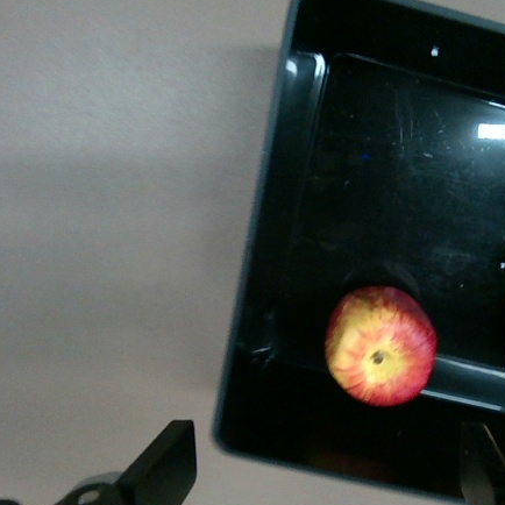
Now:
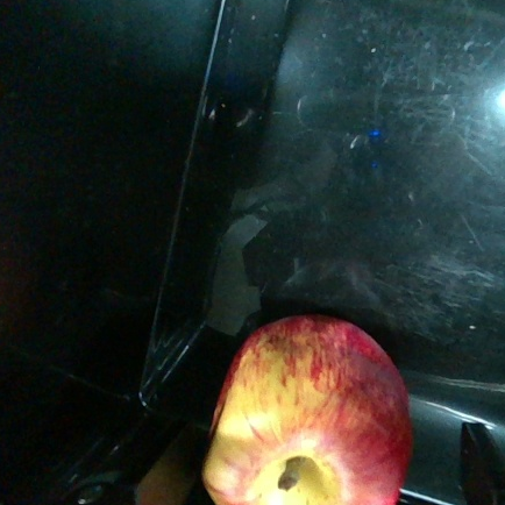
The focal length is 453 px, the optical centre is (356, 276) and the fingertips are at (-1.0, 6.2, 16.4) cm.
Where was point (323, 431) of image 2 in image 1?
[394, 330]
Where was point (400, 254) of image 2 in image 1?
[417, 247]
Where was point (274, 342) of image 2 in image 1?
[359, 296]
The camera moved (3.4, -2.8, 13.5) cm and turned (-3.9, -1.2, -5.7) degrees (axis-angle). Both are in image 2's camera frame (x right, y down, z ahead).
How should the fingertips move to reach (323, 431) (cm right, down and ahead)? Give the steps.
Match in image 1: (394, 330)
Lens distortion: small
With the camera's turn undone = (394, 330) rotated by (3.9, 1.2, 5.7) degrees = (399, 303)
Shift in y = 303 - 431 = -128 px
Pixels from centre = 303 - 276 = 27 px
Depth = (focal length * move down - pixels from centre * move ahead) / shift = (453 * (-2.8) - 27 * 13.5) / (-128) = (-1268.4 - 364.5) / (-128) = -1632.9 / (-128) = 12.8 cm
Right of the camera = (x - centre x) * depth / focal length = (323 - 356) * 12.8 / 453 = -0.9 cm
Down from the camera = (y - centre y) * depth / focal length = (431 - 276) * 12.8 / 453 = 4.4 cm
From the fingertips = (right, down, depth) - fingertips = (-0.9, 4.4, 12.8) - (-1.0, 6.2, 16.4) = (0.1, -1.8, -3.6) cm
Is that point where the fingertips would close? no
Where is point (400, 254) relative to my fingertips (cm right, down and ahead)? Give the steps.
Match in image 1: (417, 247)
Lens distortion: small
With the camera's turn undone = (417, 247) rotated by (3.9, 1.2, 5.7) degrees = (431, 223)
Shift in x = 431 - 400 = 31 px
Pixels from centre = 431 - 356 = 75 px
Depth = (focal length * move right - pixels from centre * move ahead) / shift = (453 * 3.4 - 75 * 13.5) / 31 = (1540.2 - 1012.5) / 31 = 527.7 / 31 = 17.0 cm
Right of the camera = (x - centre x) * depth / focal length = (400 - 356) * 17.0 / 453 = 1.7 cm
Down from the camera = (y - centre y) * depth / focal length = (254 - 276) * 17.0 / 453 = -0.8 cm
From the fingertips = (right, down, depth) - fingertips = (1.7, -0.8, 17.0) - (-1.0, 6.2, 16.4) = (2.7, -7.0, 0.6) cm
Is that point where the fingertips would close? no
